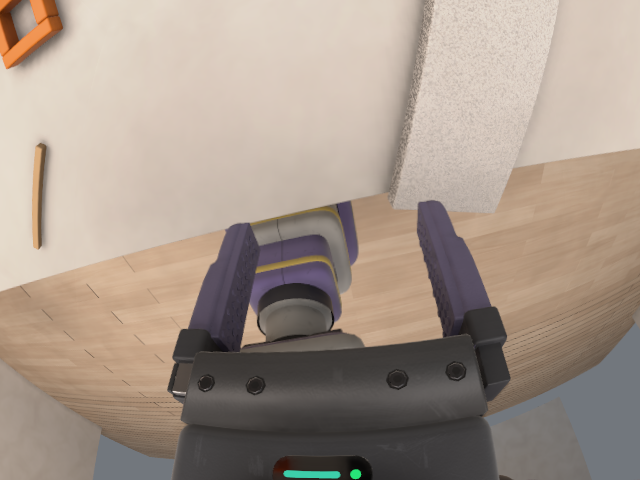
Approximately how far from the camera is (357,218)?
1.261 m

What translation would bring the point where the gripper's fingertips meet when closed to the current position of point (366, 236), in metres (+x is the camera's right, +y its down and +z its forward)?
(0.192, -0.009, 1.196)

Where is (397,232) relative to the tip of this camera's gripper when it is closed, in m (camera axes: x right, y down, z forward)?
(0.329, -0.027, 1.198)

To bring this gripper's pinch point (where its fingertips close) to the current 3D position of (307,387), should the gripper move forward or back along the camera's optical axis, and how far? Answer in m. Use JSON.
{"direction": "back", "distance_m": 0.067}

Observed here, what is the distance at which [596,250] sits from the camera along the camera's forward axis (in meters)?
1.613

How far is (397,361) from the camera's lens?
0.064 metres

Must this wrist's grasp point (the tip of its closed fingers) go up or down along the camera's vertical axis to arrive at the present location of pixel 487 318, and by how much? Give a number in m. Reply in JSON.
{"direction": "down", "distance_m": 0.027}

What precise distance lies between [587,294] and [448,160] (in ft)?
9.328

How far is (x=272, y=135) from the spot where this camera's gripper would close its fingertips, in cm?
14.9

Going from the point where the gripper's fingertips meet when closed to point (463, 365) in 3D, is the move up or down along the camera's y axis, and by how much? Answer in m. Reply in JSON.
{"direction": "down", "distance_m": 0.033}

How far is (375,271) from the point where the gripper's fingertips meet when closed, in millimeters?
1374

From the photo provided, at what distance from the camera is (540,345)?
2.440 meters

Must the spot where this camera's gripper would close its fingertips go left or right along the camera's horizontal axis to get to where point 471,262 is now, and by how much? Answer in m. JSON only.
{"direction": "right", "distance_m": 0.042}

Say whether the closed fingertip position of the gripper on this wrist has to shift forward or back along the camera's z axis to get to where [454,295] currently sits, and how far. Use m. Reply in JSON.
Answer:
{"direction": "back", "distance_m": 0.045}

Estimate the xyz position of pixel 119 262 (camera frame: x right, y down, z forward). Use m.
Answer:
(-0.960, 0.108, 1.288)

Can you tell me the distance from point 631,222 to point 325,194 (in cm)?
257.3

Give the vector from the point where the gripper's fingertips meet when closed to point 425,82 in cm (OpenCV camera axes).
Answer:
(7.4, -11.4, 7.8)

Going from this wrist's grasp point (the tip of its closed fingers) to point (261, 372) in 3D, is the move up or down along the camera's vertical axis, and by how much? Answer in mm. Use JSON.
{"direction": "down", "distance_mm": 36}

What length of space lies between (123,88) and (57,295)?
6.272 feet

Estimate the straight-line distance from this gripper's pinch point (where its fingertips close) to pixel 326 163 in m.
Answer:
0.152
